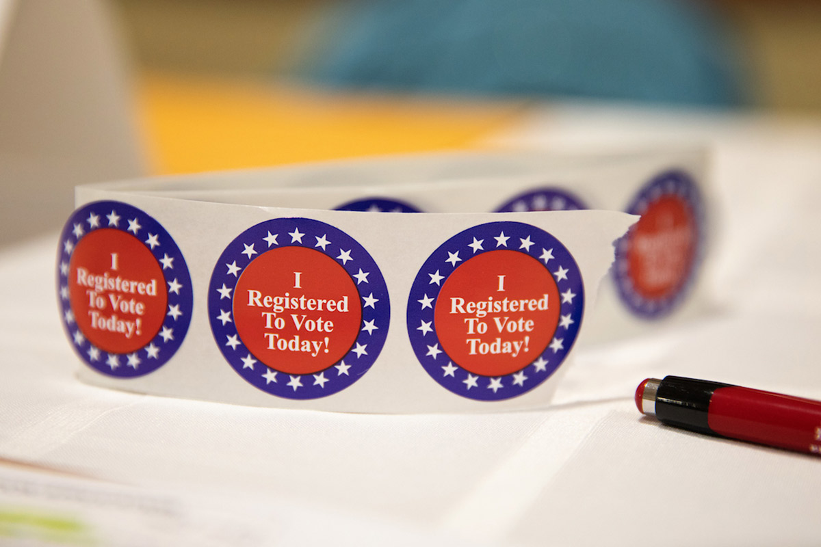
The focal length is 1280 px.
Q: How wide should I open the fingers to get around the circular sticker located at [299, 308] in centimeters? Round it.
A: 5 cm
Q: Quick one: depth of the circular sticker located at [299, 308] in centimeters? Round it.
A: 33 cm
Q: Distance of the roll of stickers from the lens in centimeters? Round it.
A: 33 cm
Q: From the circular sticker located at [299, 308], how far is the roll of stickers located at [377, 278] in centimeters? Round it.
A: 2 cm
